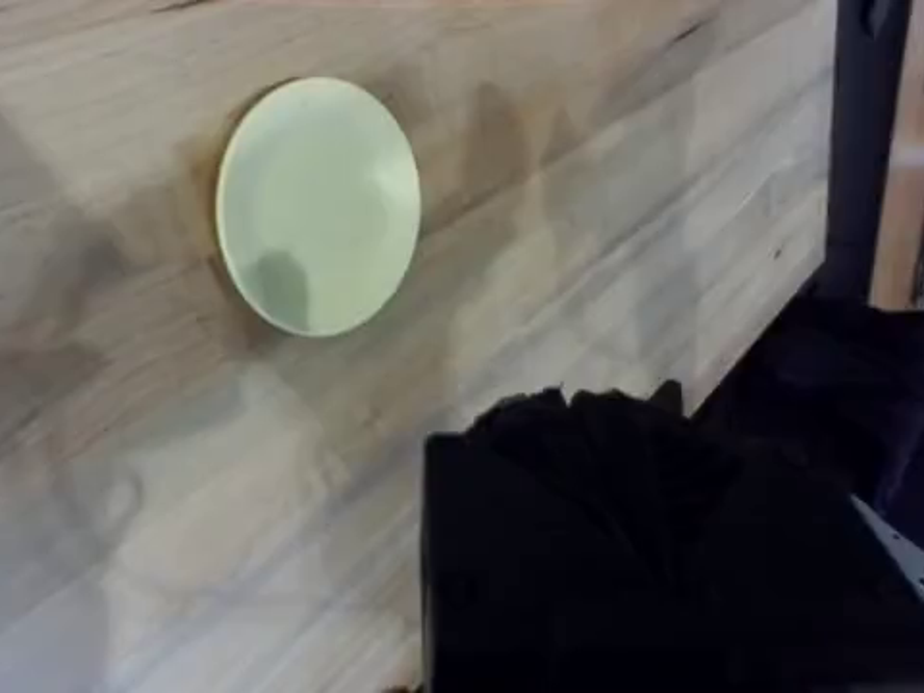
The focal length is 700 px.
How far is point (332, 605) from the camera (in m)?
0.38
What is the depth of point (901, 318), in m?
1.23
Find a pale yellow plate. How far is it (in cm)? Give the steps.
Pixel: (320, 181)
Opposite edges: (300, 333), (336, 79)
Apparent span = sqrt((336 - 300)^2 + (333 - 79)^2) = 257 px
Real span: about 11.6 cm
Depth = focal length * real span / apparent span = 700 * 11.6 / 257 = 31.6 cm
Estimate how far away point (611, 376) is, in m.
0.56
